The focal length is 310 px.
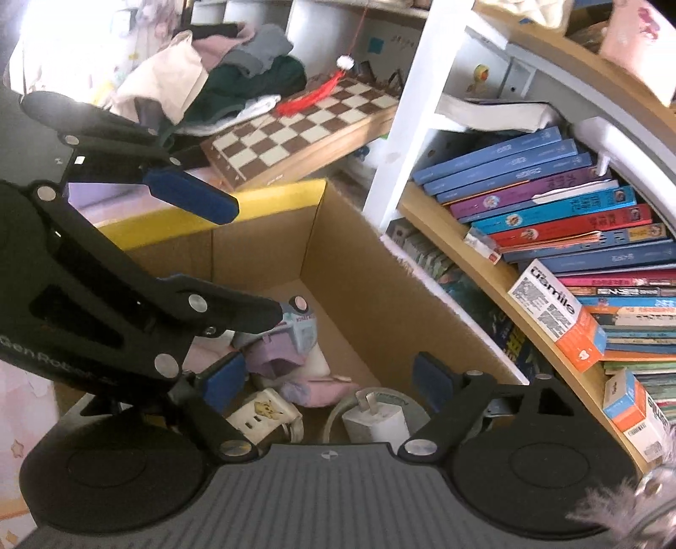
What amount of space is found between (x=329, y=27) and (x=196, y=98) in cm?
40.4

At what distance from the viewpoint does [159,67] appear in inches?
13.38

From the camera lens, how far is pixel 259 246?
26.1cm

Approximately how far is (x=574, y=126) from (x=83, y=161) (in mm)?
463

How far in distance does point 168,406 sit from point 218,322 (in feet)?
0.12

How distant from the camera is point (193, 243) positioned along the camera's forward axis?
0.21m

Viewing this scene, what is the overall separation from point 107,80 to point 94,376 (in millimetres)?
1079

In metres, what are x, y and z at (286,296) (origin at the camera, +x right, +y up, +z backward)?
(-0.040, -0.015, -0.312)

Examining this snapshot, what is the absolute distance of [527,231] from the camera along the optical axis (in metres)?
0.34

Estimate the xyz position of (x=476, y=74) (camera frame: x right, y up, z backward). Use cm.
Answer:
(23.1, 31.8, -37.0)

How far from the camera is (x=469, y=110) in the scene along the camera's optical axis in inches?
12.12

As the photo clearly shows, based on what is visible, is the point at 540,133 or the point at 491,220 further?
the point at 491,220

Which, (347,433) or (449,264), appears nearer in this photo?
(347,433)

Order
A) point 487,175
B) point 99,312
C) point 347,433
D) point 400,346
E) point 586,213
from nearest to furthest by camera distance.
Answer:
point 99,312
point 347,433
point 400,346
point 586,213
point 487,175

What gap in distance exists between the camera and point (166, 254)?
0.21m

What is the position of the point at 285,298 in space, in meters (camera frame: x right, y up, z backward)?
(-0.041, -0.017, -0.310)

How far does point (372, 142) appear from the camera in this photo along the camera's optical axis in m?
0.46

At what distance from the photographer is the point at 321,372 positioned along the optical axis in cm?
22.8

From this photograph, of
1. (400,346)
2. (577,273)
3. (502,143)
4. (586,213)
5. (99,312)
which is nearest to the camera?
(99,312)

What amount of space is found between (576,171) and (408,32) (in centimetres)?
54.4

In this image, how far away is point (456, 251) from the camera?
0.37 meters

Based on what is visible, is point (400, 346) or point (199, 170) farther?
point (199, 170)

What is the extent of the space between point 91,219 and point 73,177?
1.004ft
